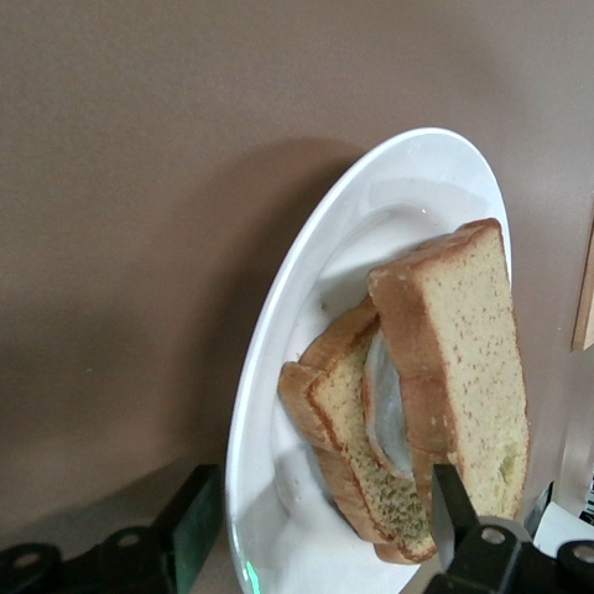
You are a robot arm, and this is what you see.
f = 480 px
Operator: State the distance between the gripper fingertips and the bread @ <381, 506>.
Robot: About 45 mm straight-line.
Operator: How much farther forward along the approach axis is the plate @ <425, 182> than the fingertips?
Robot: 52 mm or so.
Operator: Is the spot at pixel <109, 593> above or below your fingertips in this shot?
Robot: In the shot, the spot at pixel <109, 593> is below the fingertips.
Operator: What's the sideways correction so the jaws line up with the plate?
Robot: Looks like 40 mm right.
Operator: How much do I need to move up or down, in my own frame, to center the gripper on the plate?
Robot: It's 110 mm up.
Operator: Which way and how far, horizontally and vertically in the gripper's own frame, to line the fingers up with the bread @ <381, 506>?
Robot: It's 21 mm right and 25 mm down.
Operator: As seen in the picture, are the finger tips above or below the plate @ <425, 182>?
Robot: The finger tips appear below the plate @ <425, 182> in the picture.
